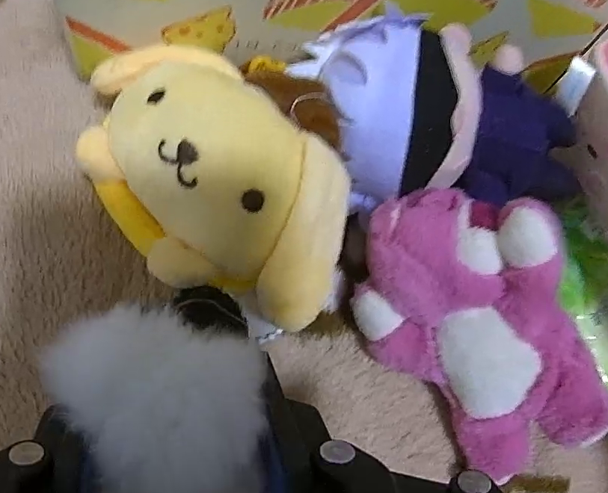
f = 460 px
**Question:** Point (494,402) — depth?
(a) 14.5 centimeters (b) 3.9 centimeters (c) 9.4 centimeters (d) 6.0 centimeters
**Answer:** a

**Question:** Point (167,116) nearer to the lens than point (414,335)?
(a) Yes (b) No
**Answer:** a

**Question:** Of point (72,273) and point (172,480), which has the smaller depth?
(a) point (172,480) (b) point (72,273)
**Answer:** a

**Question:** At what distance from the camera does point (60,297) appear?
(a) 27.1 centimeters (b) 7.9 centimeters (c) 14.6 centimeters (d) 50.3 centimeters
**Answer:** c

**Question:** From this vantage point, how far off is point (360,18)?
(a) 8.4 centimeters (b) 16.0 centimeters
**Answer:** b

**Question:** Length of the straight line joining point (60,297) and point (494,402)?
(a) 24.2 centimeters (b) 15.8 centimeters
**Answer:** b

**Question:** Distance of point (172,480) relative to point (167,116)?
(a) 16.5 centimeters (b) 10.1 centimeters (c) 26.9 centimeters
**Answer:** b

